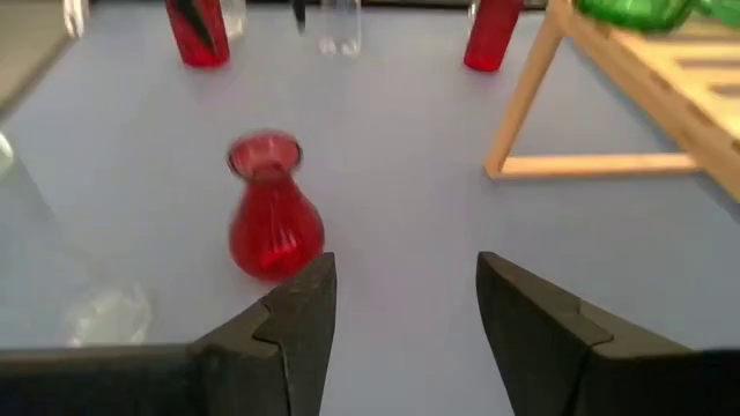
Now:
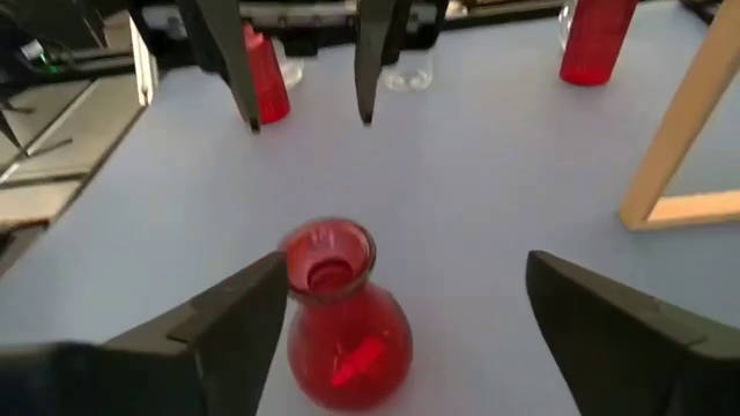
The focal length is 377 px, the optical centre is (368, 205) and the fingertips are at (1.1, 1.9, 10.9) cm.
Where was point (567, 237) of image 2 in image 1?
[446, 181]
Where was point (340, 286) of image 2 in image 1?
[274, 174]
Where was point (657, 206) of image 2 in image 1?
[506, 162]
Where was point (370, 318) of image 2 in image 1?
[295, 207]
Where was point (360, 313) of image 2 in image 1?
[287, 201]
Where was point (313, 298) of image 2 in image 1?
[254, 181]
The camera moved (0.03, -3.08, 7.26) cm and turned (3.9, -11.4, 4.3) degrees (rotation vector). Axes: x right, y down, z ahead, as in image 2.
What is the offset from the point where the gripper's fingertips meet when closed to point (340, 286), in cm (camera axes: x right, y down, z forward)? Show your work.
Same point in image 1: (274, 174)
Lens distortion: small
With the camera's turn undone = (274, 174) rotated by (-3.9, 11.4, -4.3) degrees = (350, 204)
Parallax in y = 204 − 286 = -82 px
Pixels from centre = 204 − 205 = -1 px
Depth = (focal length × move down − pixels from centre × move ahead) ÷ parallax = (377 × (-3.08) − (-1) × 7.26) ÷ (-82) = (-1161.16 − (-7.26)) ÷ (-82) = -1153.9 ÷ (-82) = 14.1 cm
Right of the camera = (x − centre x) × depth ÷ focal length = (340 − 368) × 14.1 ÷ 377 = -1.0 cm
Down from the camera = (y − centre y) × depth ÷ focal length = (286 − 205) × 14.1 ÷ 377 = 3.0 cm
Offset = (right, down, depth) − fingertips = (-1.0, 3.0, 14.1) − (1.1, 1.9, 10.9) = (-2.1, 1.1, 3.2) cm
Between the fingers? no
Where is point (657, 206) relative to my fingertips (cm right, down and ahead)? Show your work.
Same point in image 1: (506, 162)
Lens distortion: small
With the camera's turn undone = (506, 162) rotated by (-3.9, 11.4, -4.3) degrees = (595, 171)
Parallax in x = 595 − 657 = -62 px
Pixels from centre = 595 − 368 = 227 px
Depth = (focal length × move right − pixels from centre × move ahead) ÷ parallax = (377 × 0.03 − 227 × 7.26) ÷ (-62) = (11.31 − 1648.02) ÷ (-62) = -1636.71 ÷ (-62) = 26.4 cm
Right of the camera ≈ 20.5 cm
Down from the camera ≈ 0.1 cm
Offset = (right, down, depth) − fingertips = (20.5, 0.1, 26.4) − (1.1, 1.9, 10.9) = (19.4, -1.8, 15.5) cm
Between the fingers? no
